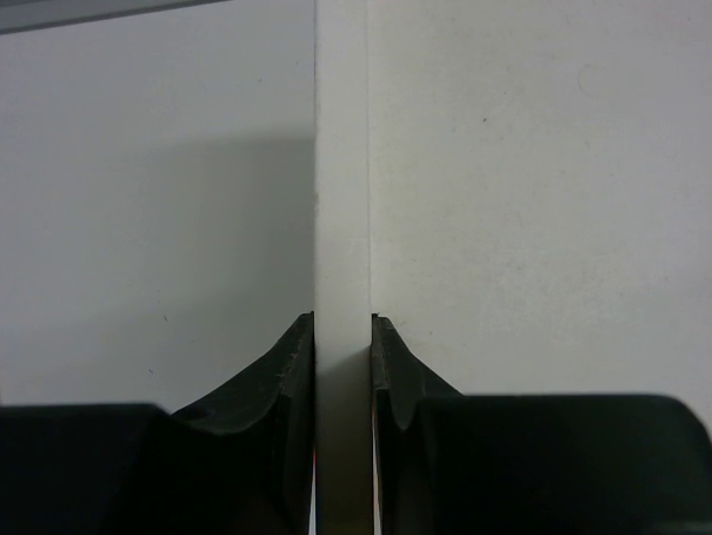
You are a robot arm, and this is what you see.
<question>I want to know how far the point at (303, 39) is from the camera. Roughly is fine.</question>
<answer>0.41 m.</answer>
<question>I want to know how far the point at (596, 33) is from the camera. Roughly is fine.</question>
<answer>0.17 m.</answer>
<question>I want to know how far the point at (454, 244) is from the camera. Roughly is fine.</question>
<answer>0.16 m.</answer>
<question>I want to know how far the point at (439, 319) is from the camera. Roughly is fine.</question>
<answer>0.15 m.</answer>
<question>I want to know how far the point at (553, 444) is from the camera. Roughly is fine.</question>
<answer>0.03 m.</answer>
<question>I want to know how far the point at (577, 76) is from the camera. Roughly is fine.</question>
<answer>0.16 m.</answer>
